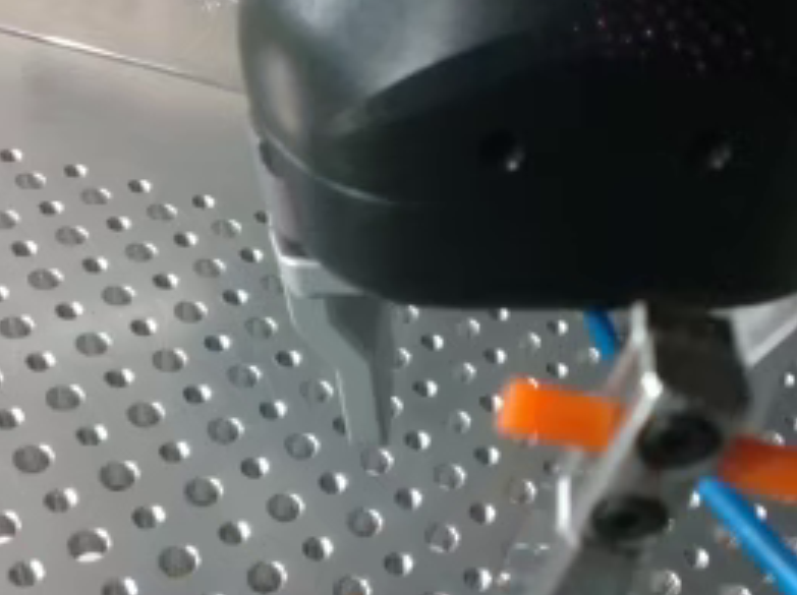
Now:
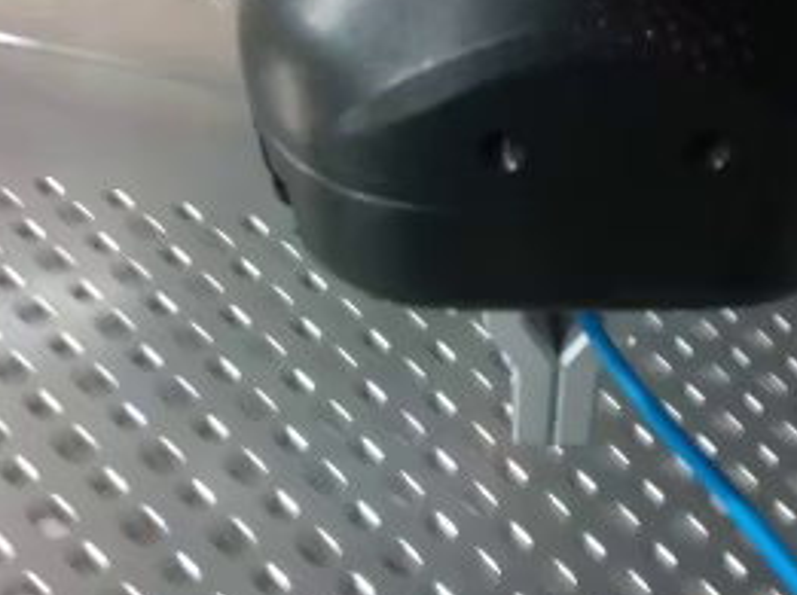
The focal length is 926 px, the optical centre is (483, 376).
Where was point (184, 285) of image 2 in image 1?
[181, 264]
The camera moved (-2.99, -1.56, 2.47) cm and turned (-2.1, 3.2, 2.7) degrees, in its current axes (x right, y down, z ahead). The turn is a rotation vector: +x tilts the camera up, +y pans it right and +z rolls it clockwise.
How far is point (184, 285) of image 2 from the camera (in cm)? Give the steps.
Match in image 1: (181, 264)
Lens distortion: small
With the camera's turn undone = (181, 264) rotated by (2.1, -3.2, -2.7) degrees = (115, 243)
Parallax in x = 115 - 184 = -69 px
Pixels from centre = 115 - 483 = -368 px
Depth = (focal length * move right - pixels from centre * move ahead) / parallax = (926 * (-2.99) - (-368) * 2.47) / (-69) = (-2768.74 - (-908.96)) / (-69) = -1859.78 / (-69) = 27.0 cm
